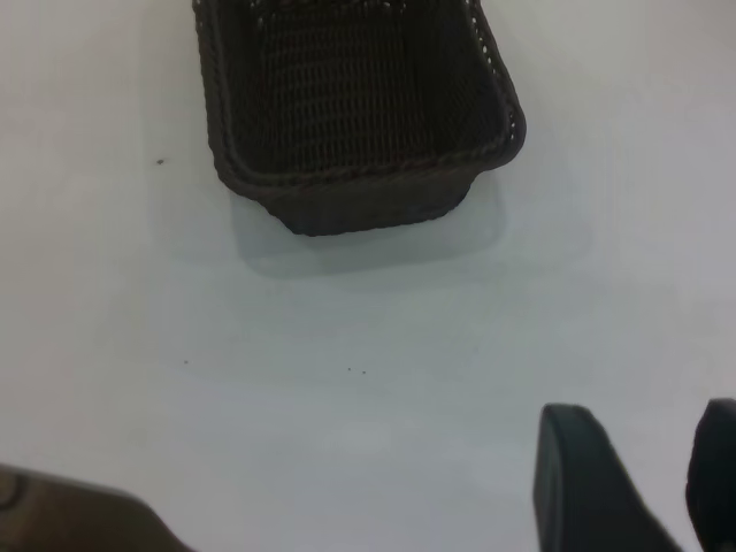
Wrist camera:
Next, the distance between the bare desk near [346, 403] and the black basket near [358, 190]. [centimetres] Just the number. 13.9
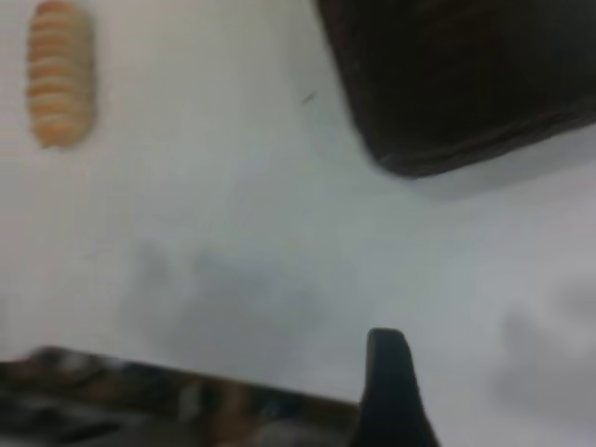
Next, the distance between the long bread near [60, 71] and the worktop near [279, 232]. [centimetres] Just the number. 26.7
